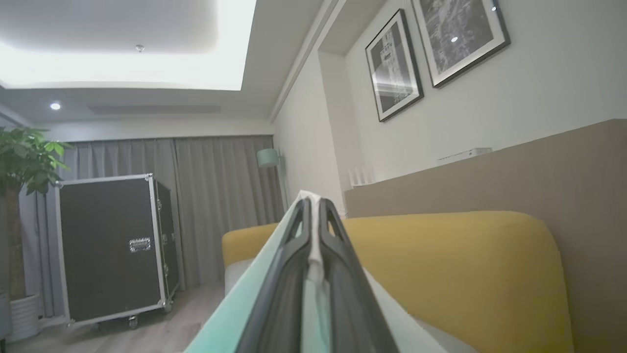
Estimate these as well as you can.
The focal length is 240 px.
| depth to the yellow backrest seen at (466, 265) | 0.698 m |
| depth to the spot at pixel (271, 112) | 3.624 m |
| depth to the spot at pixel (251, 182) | 3.540 m |
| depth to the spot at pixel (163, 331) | 1.785 m |
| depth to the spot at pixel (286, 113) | 3.058 m |
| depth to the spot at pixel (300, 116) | 2.630 m |
